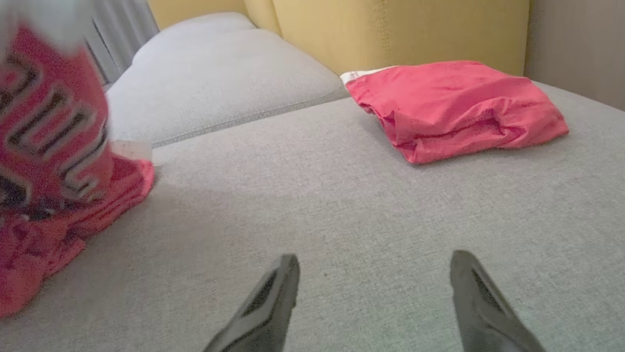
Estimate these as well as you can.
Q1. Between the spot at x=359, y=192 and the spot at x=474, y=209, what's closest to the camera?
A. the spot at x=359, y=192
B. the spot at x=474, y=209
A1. B. the spot at x=474, y=209

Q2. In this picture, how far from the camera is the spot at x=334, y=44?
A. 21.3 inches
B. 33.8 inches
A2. B. 33.8 inches

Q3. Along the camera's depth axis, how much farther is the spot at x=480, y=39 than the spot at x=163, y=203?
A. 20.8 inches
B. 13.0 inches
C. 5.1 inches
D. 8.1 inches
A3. B. 13.0 inches

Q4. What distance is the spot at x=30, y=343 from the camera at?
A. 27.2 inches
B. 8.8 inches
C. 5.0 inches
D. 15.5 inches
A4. B. 8.8 inches

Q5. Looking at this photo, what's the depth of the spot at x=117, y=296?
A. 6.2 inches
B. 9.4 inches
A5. B. 9.4 inches

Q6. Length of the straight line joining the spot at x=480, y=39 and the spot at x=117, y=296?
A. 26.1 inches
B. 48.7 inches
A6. A. 26.1 inches

